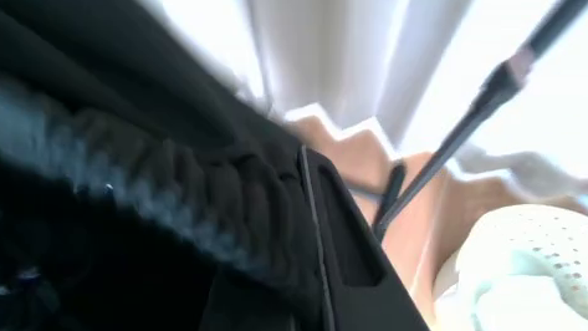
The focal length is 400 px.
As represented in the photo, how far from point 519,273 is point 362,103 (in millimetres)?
622

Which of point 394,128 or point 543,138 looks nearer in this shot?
point 543,138

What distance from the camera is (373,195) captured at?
4.053 feet

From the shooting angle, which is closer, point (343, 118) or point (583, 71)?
point (583, 71)

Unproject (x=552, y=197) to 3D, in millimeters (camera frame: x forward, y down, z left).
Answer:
(1190, 90, -722)

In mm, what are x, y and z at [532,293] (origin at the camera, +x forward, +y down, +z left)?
(1063, 325, -603)

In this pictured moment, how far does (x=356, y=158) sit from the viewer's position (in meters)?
1.287

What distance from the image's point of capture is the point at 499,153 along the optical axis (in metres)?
1.094

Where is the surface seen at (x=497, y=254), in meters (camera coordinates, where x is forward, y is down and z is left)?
(1.141, 0.244, -0.553)

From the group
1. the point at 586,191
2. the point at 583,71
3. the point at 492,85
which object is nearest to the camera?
the point at 492,85

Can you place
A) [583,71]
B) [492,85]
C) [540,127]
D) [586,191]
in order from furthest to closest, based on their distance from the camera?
[586,191] → [540,127] → [583,71] → [492,85]

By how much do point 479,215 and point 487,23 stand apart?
26.86 inches

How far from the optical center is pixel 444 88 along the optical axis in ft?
2.904

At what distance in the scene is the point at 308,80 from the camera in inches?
44.18

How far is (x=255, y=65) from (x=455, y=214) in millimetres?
719

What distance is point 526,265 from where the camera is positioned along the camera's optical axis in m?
1.128

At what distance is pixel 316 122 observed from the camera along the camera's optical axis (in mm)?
1331

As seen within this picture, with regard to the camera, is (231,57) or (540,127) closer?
(540,127)

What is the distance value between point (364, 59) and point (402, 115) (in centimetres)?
21.2

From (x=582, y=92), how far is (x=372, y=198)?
583 mm

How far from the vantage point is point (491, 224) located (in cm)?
90.1

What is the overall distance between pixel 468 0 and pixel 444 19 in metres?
0.070

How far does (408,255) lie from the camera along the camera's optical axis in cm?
117.8
